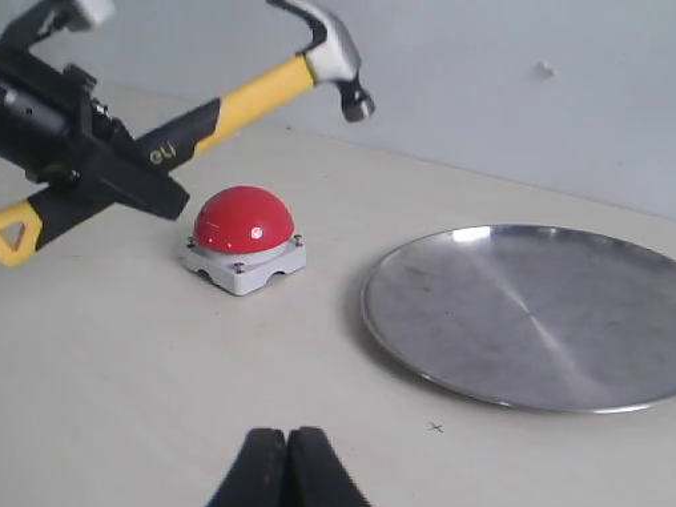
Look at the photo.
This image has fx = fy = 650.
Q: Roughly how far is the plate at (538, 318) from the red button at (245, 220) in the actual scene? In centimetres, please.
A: 24.8 centimeters
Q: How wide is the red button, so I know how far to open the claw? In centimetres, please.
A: 8.4 centimeters
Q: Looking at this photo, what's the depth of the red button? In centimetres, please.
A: 56.1 centimeters
